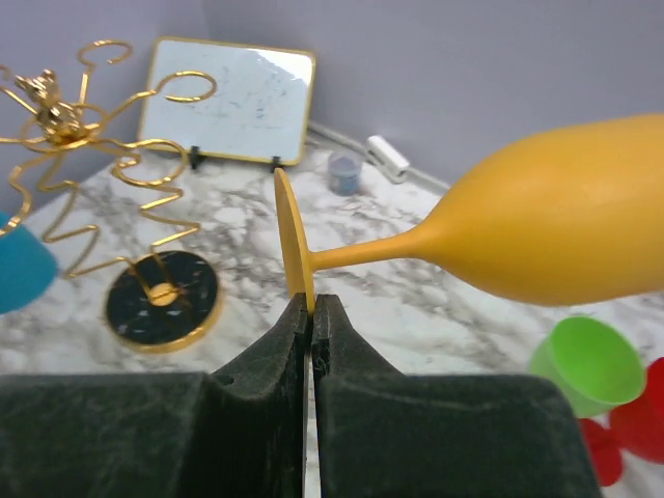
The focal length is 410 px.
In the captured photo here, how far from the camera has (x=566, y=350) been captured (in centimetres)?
39.6

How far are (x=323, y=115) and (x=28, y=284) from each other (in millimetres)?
584

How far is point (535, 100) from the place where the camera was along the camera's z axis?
561mm

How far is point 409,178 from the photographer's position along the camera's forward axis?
2.428 ft

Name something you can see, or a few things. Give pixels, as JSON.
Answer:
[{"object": "yellow glass", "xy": [540, 223]}]

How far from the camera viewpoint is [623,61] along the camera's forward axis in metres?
0.477

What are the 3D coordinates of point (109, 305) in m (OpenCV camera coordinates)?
(-0.297, 0.072, 0.536)

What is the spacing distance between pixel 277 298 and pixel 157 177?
331 millimetres

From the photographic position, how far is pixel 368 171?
748 millimetres

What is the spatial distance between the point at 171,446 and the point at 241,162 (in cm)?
75.6

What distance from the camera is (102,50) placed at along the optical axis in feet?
2.191

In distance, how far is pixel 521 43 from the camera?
525 millimetres

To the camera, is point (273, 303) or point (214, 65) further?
point (214, 65)

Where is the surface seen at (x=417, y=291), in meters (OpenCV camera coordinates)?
(0.121, 0.058, 0.594)

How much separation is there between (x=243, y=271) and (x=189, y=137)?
0.288 m

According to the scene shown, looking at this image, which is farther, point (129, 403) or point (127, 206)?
point (127, 206)

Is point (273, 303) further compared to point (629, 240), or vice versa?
point (273, 303)

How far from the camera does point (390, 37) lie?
2.049 ft
